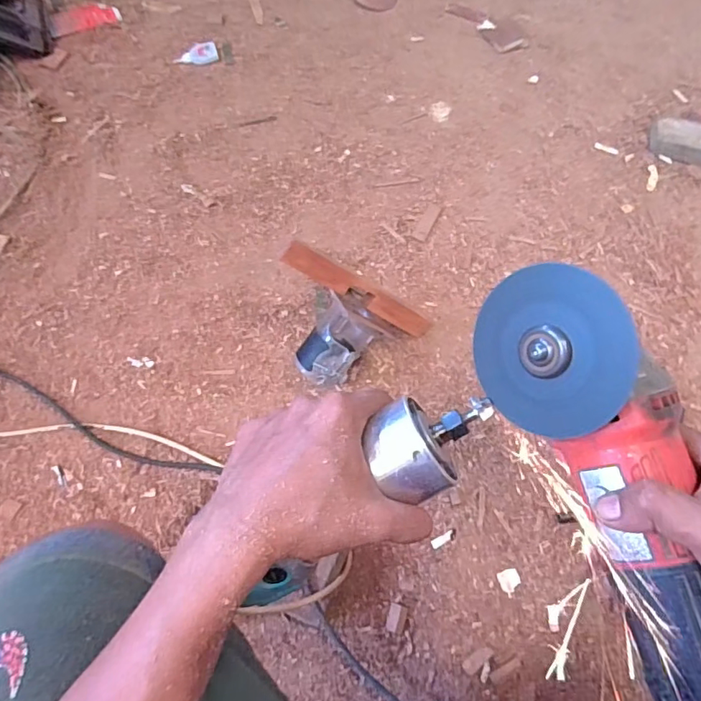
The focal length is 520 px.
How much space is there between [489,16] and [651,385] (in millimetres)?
1165

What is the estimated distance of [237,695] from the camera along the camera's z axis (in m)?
0.308

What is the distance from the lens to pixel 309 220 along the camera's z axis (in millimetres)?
870

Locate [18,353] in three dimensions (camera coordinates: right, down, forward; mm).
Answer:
(-477, 5, 748)

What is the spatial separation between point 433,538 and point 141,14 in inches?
46.55

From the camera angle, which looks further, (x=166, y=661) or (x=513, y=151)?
(x=513, y=151)

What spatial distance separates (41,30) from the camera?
1.009 metres

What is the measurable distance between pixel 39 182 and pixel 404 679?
92.2 centimetres

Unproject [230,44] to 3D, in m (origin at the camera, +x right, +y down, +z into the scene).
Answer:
(-0.245, -0.622, 1.061)

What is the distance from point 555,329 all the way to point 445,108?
863mm

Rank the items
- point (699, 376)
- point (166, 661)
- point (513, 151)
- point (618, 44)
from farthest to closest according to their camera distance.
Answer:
point (618, 44) → point (513, 151) → point (699, 376) → point (166, 661)

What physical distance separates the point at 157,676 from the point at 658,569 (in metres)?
0.242

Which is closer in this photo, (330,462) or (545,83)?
(330,462)

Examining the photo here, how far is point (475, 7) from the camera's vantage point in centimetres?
116.9

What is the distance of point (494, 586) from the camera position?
0.638 metres

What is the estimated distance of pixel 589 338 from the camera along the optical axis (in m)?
0.264

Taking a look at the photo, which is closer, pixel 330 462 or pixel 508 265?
pixel 330 462

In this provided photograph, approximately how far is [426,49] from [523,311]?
0.995m

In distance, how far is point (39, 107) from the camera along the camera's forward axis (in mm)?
954

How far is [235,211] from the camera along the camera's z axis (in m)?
0.870

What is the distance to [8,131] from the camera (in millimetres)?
904

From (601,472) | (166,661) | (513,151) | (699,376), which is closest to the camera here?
(166,661)

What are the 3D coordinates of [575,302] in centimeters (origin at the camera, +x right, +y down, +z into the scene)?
(11.5, -2.5, 26.7)
